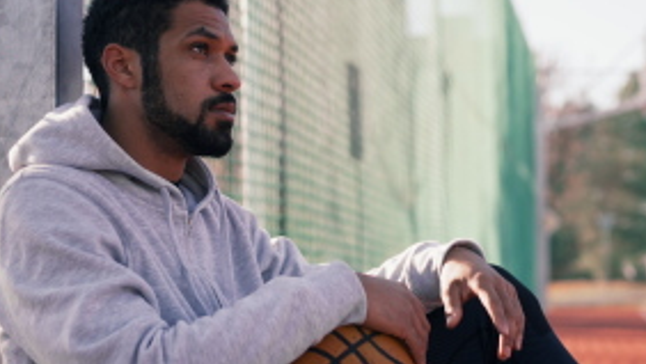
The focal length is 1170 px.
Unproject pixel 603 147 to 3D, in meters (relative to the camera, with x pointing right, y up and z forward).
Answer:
(9.57, 1.18, 39.57)

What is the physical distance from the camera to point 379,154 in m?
7.43

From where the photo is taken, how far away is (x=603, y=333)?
44.0 ft

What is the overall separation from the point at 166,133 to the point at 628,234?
36945 mm

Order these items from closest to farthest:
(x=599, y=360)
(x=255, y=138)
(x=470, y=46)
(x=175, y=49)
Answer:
(x=175, y=49) → (x=255, y=138) → (x=599, y=360) → (x=470, y=46)

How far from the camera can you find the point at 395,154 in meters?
7.96

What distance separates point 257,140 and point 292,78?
0.67 metres

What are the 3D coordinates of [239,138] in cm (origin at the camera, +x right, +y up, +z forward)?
(-32, 17, 463)

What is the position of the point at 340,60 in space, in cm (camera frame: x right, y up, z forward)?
(10, 65, 639)

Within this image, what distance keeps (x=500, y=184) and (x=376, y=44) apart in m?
6.67

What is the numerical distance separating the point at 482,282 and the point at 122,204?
67 cm

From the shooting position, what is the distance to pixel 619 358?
942 centimetres

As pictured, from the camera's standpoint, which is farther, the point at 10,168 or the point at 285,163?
the point at 285,163

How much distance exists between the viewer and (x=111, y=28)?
7.05 ft

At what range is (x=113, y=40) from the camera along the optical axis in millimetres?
2139

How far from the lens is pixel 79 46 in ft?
7.95

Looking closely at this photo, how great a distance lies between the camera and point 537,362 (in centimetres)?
225

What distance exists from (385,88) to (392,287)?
228 inches

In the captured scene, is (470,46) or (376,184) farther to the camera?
(470,46)

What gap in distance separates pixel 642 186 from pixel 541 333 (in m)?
36.1

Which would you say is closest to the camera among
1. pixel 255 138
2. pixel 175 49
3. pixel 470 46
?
pixel 175 49

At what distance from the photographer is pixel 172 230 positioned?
2030mm

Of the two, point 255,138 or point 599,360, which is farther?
point 599,360
